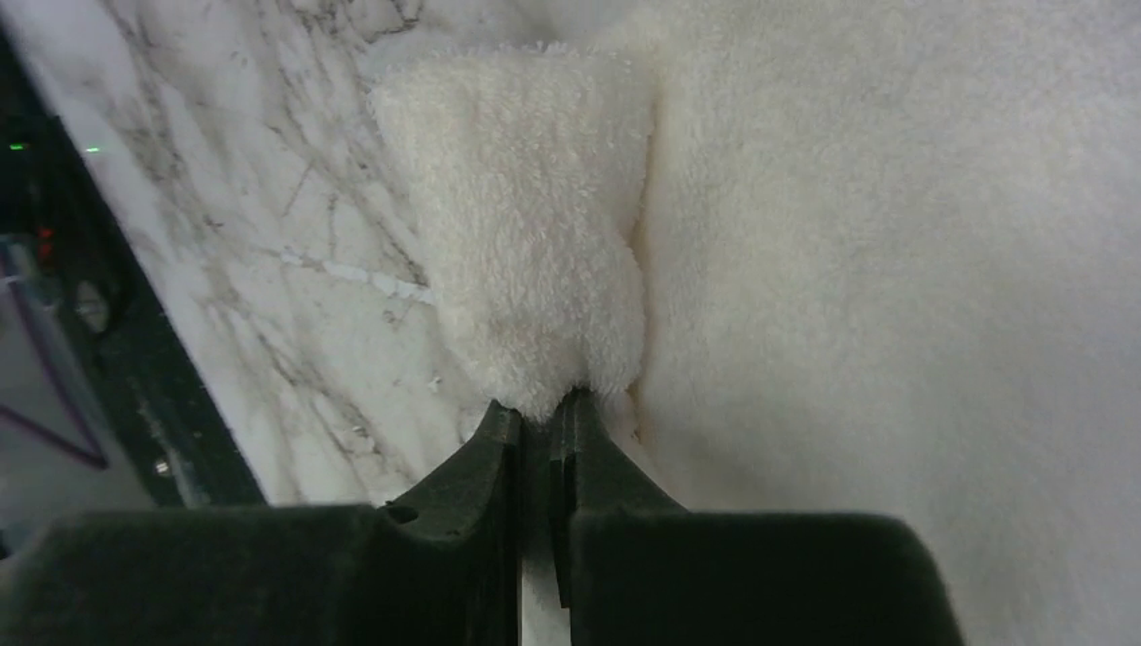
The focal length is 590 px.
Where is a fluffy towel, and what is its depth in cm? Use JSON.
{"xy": [517, 127], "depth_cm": 12.8}
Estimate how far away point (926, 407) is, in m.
0.13
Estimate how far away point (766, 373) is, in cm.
14.8
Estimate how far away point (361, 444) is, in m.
0.24
